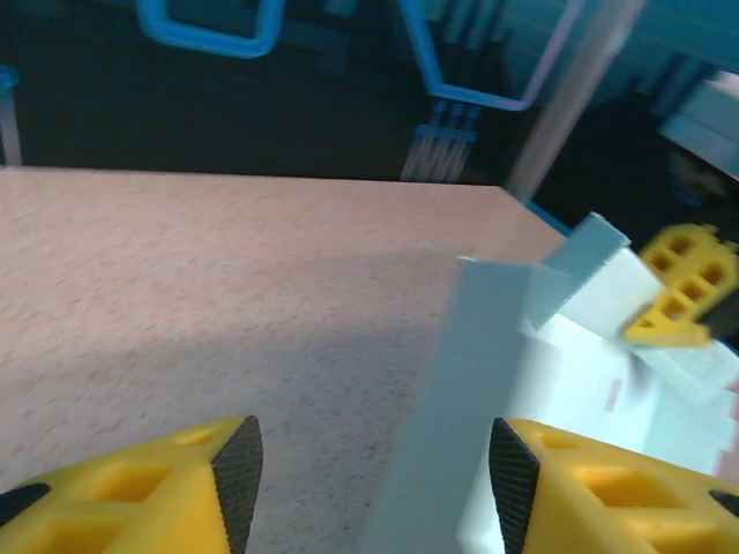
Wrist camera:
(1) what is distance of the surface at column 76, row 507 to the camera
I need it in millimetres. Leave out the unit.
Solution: 58
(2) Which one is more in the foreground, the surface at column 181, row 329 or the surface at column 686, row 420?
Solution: surface at column 686, row 420
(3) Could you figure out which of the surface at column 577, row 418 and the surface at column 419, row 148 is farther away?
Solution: surface at column 419, row 148
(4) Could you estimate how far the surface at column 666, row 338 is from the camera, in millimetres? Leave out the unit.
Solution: 221
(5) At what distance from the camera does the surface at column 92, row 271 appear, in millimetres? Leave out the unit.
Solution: 359
